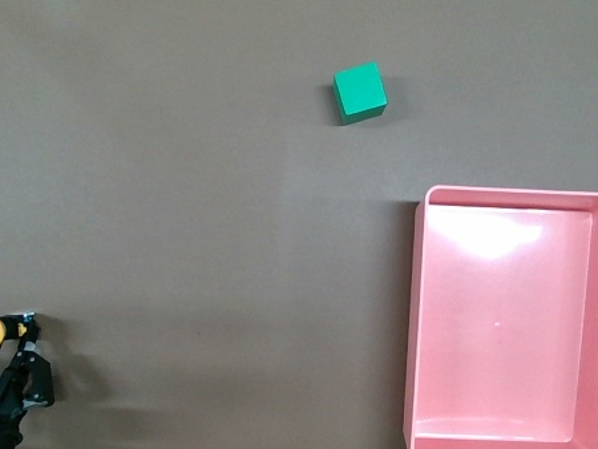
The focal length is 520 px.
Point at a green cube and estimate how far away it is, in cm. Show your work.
Position in the image: (359, 88)
Endpoints: (352, 68), (366, 117)
Span in pixels = sqrt((366 - 352)^2 + (117 - 68)^2) = 51 px
Physical span ≈ 5.4 cm
Depth = focal length * physical span / span in pixels = 520 * 5.4 / 51 = 55.1 cm
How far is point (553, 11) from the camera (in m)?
0.608
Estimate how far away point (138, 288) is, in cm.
64.5
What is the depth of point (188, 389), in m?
0.659
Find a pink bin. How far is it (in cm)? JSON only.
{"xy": [528, 286], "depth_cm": 64.4}
